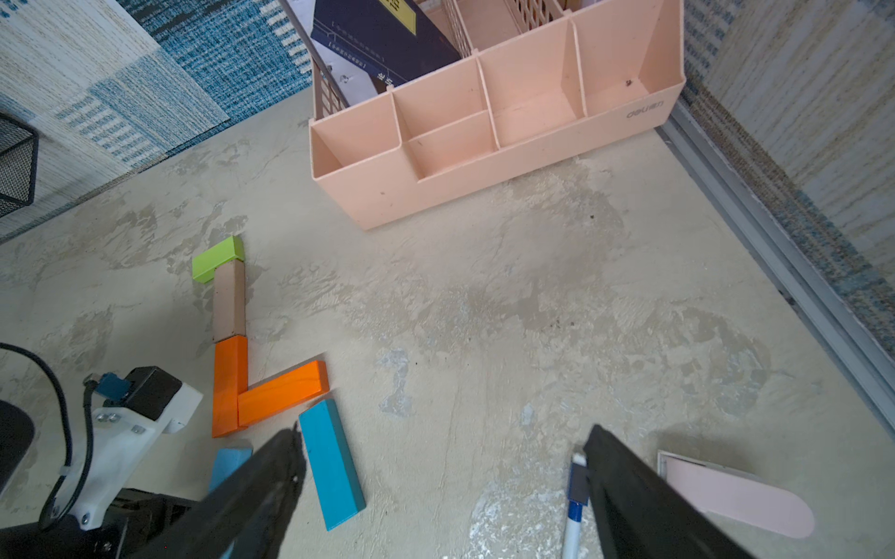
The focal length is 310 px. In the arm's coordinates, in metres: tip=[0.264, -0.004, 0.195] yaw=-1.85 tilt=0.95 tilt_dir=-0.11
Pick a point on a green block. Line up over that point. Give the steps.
Green block: at (228, 251)
Where the gripper would land: (494, 451)
Offset right in the image ≈ -0.307 m
Offset up in the image ≈ 0.197 m
Image right, in the arm's axes = (cos(yaw), sin(yaw)) = (cos(-1.85), sin(-1.85)) = (-0.276, -0.961)
Image up, in the arm's axes = (-sin(yaw), cos(yaw)) = (0.961, -0.276)
Move = offset right × image right + offset up × image up = -0.307 × (-0.276, -0.961) + 0.197 × (0.961, -0.276) = (0.274, 0.241) m
Target = tip + move = (0.264, -0.004) + (0.274, 0.241) = (0.538, 0.237) m
Length of the move = √(0.274² + 0.241²) = 0.365 m
Already lined up (within 0.02 m)? 0.365 ≥ 0.02, so no
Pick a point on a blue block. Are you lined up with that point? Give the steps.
Blue block: at (340, 495)
Where the gripper would land: (494, 451)
Offset right in the image ≈ -0.125 m
Offset up in the image ≈ -0.032 m
Image right, in the arm's axes = (cos(yaw), sin(yaw)) = (cos(-1.85), sin(-1.85)) = (-0.276, -0.961)
Image up, in the arm's axes = (-sin(yaw), cos(yaw)) = (0.961, -0.276)
Move = offset right × image right + offset up × image up = -0.125 × (-0.276, -0.961) + (-0.032) × (0.961, -0.276) = (0.004, 0.129) m
Target = tip + move = (0.264, -0.004) + (0.004, 0.129) = (0.268, 0.125) m
Length of the move = √(0.004² + 0.129²) = 0.129 m
Lined up (within 0.02 m)? 0.129 ≥ 0.02, so no
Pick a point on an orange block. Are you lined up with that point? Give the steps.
Orange block: at (303, 383)
Where the gripper would land: (494, 451)
Offset right in the image ≈ -0.176 m
Offset up in the image ≈ 0.051 m
Image right, in the arm's axes = (cos(yaw), sin(yaw)) = (cos(-1.85), sin(-1.85)) = (-0.276, -0.961)
Image up, in the arm's axes = (-sin(yaw), cos(yaw)) = (0.961, -0.276)
Move = offset right × image right + offset up × image up = -0.176 × (-0.276, -0.961) + 0.051 × (0.961, -0.276) = (0.098, 0.155) m
Target = tip + move = (0.264, -0.004) + (0.098, 0.155) = (0.362, 0.151) m
Length of the move = √(0.098² + 0.155²) = 0.183 m
Lined up (within 0.02 m)? 0.183 ≥ 0.02, so no
